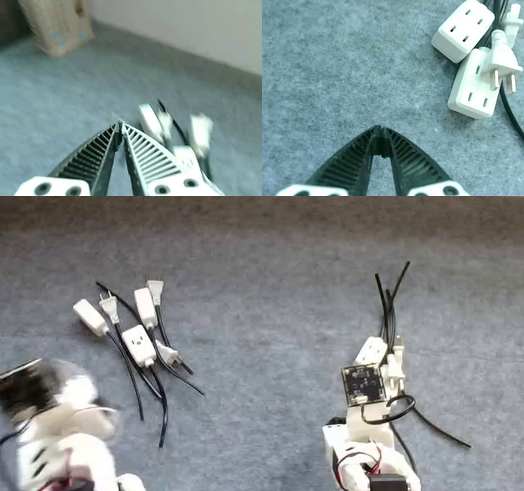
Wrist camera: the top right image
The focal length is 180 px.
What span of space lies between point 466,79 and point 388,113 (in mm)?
62

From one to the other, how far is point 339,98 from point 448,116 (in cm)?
8.6

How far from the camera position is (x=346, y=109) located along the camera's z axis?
5.52 inches

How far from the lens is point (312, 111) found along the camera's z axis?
0.454 feet

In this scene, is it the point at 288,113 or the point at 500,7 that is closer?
the point at 288,113

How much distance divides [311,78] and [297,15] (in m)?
0.055

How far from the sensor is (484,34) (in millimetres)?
140

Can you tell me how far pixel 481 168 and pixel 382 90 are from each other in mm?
96

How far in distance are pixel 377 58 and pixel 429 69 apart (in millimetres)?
43

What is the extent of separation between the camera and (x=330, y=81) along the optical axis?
14.3 cm

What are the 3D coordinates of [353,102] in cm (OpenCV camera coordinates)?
(-3.4, 0.3, 14.1)

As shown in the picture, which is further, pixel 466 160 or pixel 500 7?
pixel 500 7

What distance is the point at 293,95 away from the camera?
0.139 m

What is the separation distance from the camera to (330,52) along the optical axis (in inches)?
5.77

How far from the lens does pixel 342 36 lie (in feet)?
0.491

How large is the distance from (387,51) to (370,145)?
8.0 centimetres

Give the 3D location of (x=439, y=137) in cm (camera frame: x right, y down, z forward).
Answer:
(3.2, 3.0, 14.1)

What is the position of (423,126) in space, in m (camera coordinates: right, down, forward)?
(0.020, 0.022, 0.142)

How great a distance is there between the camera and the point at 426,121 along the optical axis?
0.143 meters

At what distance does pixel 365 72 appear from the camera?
14.6 centimetres
